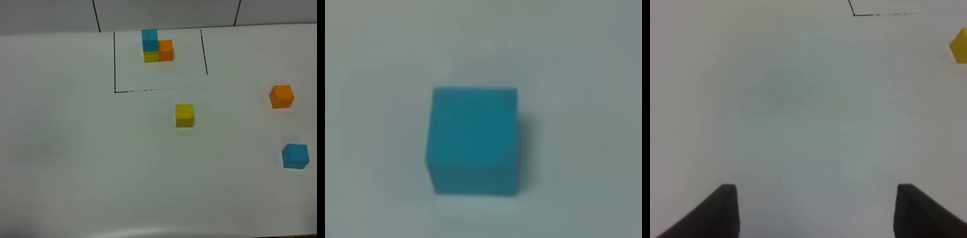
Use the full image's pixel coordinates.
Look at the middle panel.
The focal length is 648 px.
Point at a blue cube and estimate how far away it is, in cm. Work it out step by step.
Location: (475, 141)
Edges: (472, 87), (472, 194)
Size in the image = 194 - 87 = 107 px
Real size ≈ 5.8 cm
Depth = focal length × real size / size in the image = 648 × 5.8 / 107 = 35.1 cm
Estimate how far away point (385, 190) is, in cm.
36.4
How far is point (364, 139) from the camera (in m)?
0.38
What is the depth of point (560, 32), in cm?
40.7
